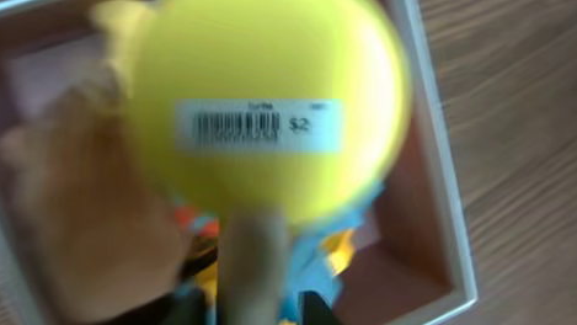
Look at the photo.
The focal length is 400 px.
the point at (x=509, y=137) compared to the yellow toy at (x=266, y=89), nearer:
The yellow toy at (x=266, y=89)
